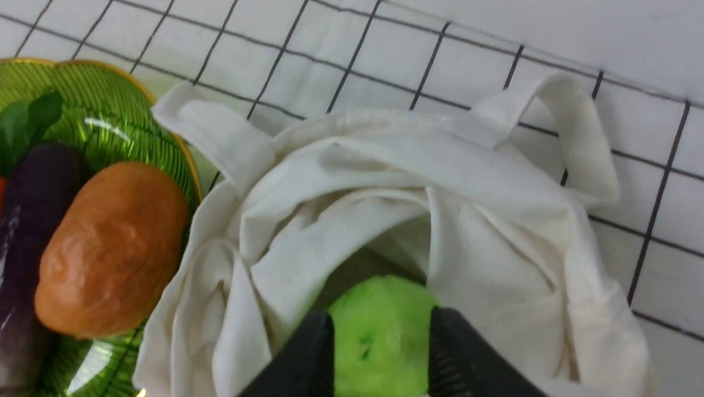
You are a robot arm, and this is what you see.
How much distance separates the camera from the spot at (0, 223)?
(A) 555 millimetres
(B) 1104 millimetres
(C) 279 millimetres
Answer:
C
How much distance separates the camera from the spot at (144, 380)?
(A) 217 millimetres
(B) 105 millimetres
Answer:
A
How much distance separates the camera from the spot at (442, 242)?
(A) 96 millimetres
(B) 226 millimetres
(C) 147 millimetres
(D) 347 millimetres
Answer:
B
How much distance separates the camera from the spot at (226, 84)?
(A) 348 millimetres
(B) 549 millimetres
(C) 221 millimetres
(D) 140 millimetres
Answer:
A
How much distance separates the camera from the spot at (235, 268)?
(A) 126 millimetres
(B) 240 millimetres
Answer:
B
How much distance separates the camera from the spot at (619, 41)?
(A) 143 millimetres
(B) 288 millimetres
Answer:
B
